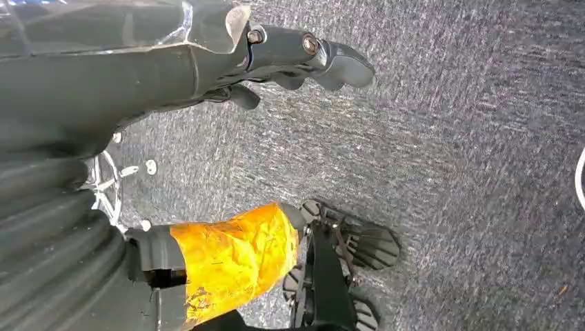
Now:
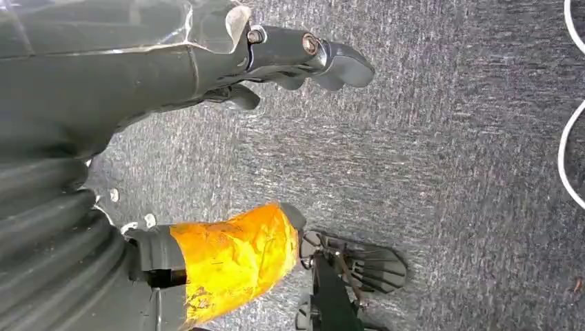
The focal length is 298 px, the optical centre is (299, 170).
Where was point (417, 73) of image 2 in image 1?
[448, 54]
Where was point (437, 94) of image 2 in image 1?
[466, 79]
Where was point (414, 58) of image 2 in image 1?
[449, 37]
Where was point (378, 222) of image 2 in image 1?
[379, 201]
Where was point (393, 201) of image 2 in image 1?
[398, 183]
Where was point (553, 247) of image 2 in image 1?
[549, 251]
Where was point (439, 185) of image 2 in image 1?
[448, 173]
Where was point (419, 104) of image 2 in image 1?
[444, 87]
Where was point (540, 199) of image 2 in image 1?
[548, 203]
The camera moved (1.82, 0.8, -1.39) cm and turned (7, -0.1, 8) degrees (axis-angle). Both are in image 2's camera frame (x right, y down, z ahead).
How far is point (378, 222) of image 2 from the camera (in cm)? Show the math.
Same point in image 1: (379, 201)
Lens distortion: small
Corrected for the turn = (379, 201) rotated by (-7, 0.1, -8) degrees = (387, 227)
Parallax in x = 387 - 378 = 9 px, too small to triangulate
Estimated depth ≈ 68.5 cm
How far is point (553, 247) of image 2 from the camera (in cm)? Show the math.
Same point in image 1: (549, 251)
Lens distortion: small
Corrected for the turn = (549, 251) rotated by (-7, 0.1, -8) degrees = (570, 254)
Parallax in x = 570 - 553 = 17 px
Pixels from centre = 570 - 299 = 271 px
Depth = (focal length · move right - pixels from centre · move ahead) / parallax = (298 · 1.82 - 271 · (-1.39)) / 17 = (542.36 - (-376.69)) / 17 = 919.05 / 17 = 54.1 cm
